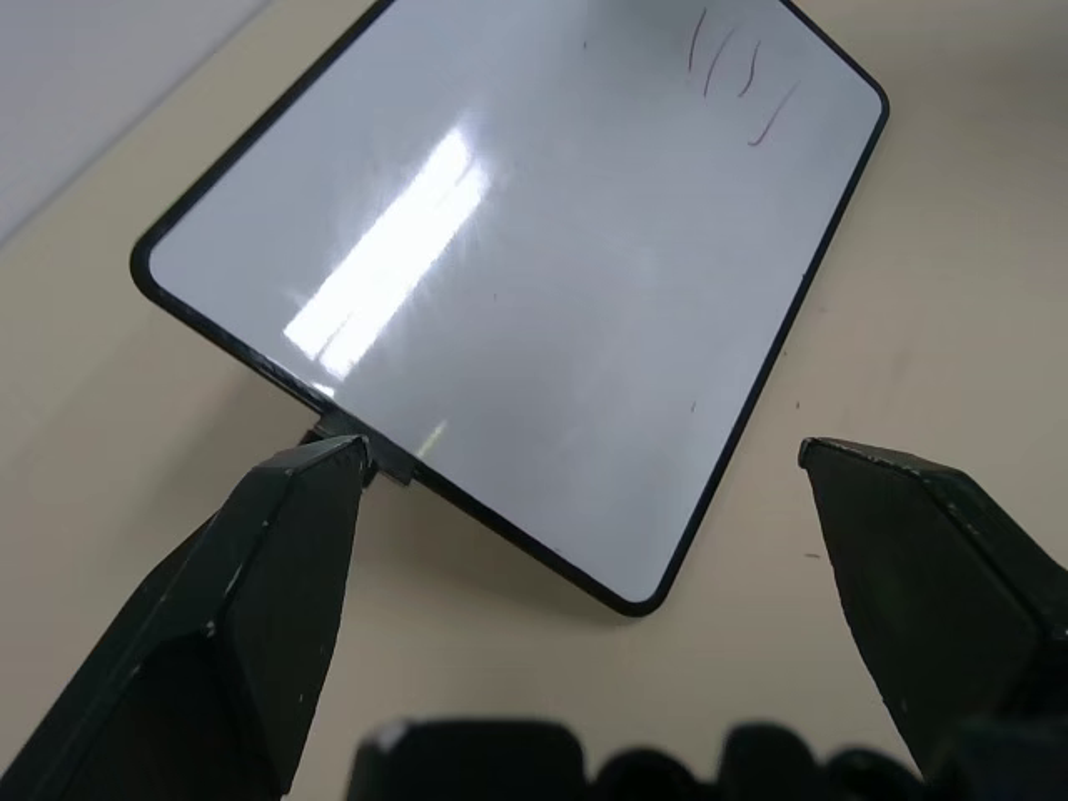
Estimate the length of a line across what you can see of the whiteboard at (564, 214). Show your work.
Physical size ~ 19.4 cm
Opposite edges: (326, 55), (774, 355)
Size in pixels = sqrt((774 - 326)**2 + (355 - 55)**2) = 539 px
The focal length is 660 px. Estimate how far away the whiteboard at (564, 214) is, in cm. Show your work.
Depth = focal length * physical size / size in pixels = 660 * 19.4 / 539 = 23.8 cm
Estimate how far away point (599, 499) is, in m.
0.227
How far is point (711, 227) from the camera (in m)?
0.262
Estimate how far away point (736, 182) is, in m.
0.269
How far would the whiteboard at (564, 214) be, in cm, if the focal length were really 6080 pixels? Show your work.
Depth = focal length * physical size / size in pixels = 6080 * 19.4 / 539 = 218.8 cm
